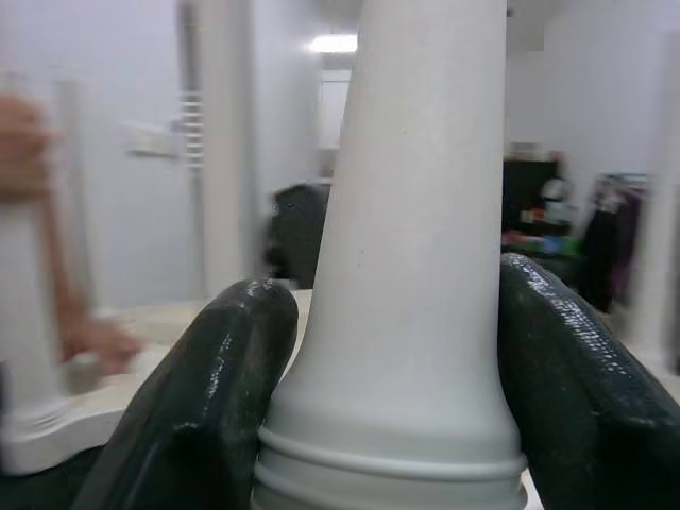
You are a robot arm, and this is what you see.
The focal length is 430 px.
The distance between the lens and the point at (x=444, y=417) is 6.5 cm.
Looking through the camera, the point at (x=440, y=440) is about 6.3 cm away.
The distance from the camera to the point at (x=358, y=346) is 7.0 cm.
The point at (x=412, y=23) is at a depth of 7.7 cm.
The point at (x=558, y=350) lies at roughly 6.4 cm from the camera.
